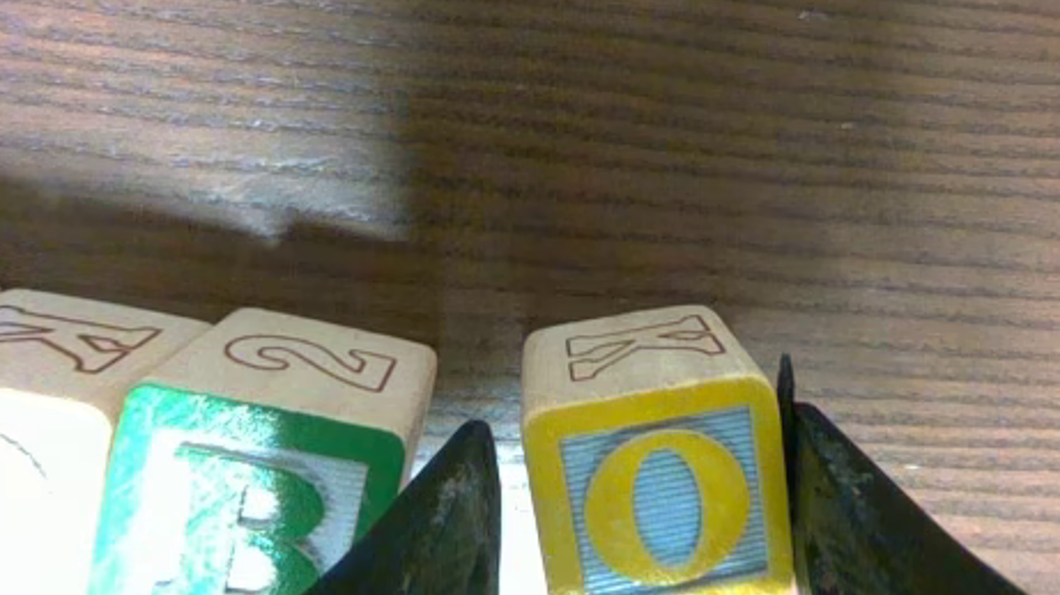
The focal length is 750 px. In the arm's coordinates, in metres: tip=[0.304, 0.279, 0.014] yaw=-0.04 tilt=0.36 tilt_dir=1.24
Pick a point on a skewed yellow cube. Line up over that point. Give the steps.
Skewed yellow cube: pixel (654, 442)
Going straight down, the gripper lands at: (620, 483)
Gap right in the image ≈ 0.004 m
Gap up in the image ≈ 0.008 m
Image right, in the arm's axes = (cos(yaw), sin(yaw)) = (cos(-0.04), sin(-0.04)) = (0.999, -0.040)
Image up, in the arm's axes = (-sin(yaw), cos(yaw)) = (0.040, 0.999)
Move = gap right · image right + gap up · image up = 0.004 · (0.999, -0.040) + 0.008 · (0.040, 0.999) = (0.004, 0.008) m
New position = tip + move = (0.304, 0.279) + (0.004, 0.008) = (0.308, 0.287) m
Distance to move = √(0.004² + 0.008²) = 0.009 m
Lined up before moving (within 0.02 m)? 0.009 < 0.02, so yes
